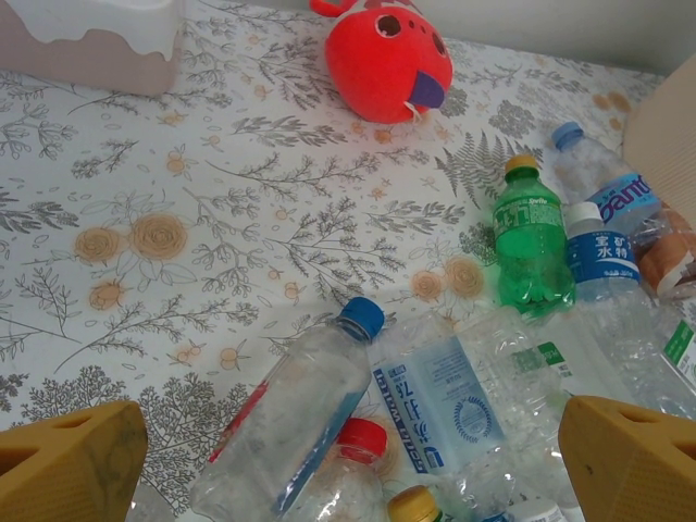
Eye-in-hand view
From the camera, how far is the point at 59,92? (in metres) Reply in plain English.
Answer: Depth: 0.341 meters.
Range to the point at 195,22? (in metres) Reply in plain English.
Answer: That's 0.418 meters.
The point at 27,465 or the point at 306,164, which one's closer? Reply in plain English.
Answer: It's the point at 27,465.
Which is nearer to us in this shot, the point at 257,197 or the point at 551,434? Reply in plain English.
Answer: That's the point at 551,434.
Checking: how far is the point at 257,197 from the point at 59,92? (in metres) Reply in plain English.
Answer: Just about 0.178 meters.
